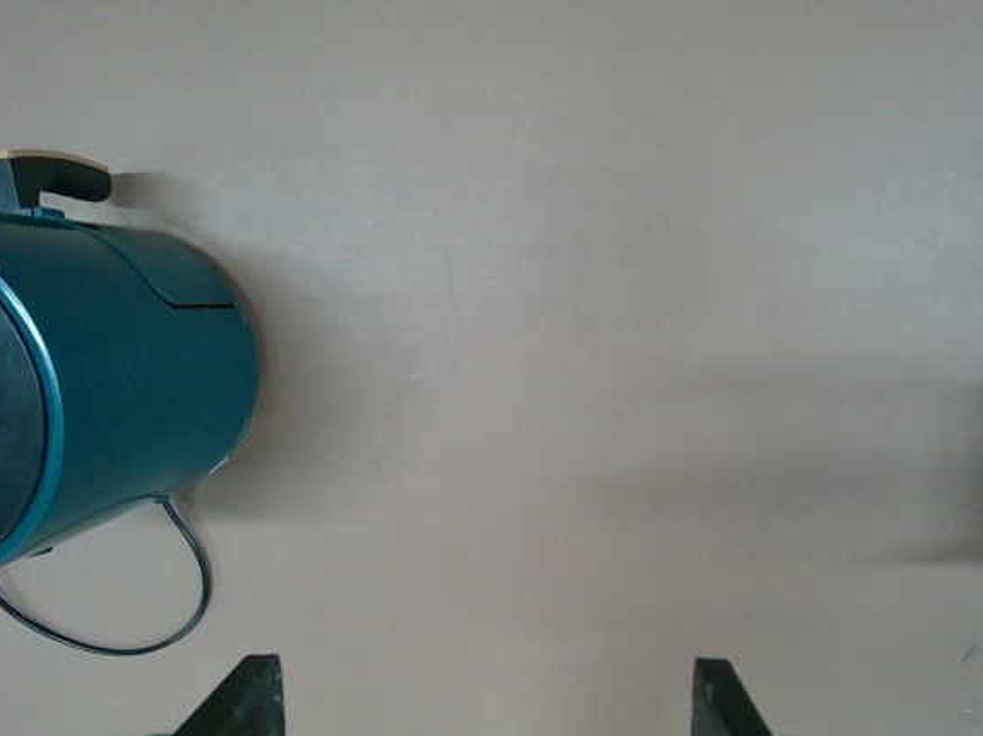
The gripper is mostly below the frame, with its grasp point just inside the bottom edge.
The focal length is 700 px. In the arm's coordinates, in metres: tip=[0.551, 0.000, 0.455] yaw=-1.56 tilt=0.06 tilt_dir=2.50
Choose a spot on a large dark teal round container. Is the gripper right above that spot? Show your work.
Large dark teal round container: at (103, 360)
Spot straight below the gripper: (539, 439)
Offset right in the image ≈ -0.239 m
Offset up in the image ≈ 0.081 m
Image right, in the arm's axes = (cos(yaw), sin(yaw)) = (cos(-1.56), sin(-1.56)) = (0.011, -1.000)
Image up, in the arm's axes = (-sin(yaw), cos(yaw)) = (1.000, 0.011)
Move = offset right × image right + offset up × image up = -0.239 × (0.011, -1.000) + 0.081 × (1.000, 0.011) = (0.078, 0.240) m
Target = tip + move = (0.551, 0.000) + (0.078, 0.240) = (0.629, 0.240) m
Distance to move = √(0.078² + 0.240²) = 0.252 m
Lined up (within 0.02 m)? 0.252 ≥ 0.02, so no
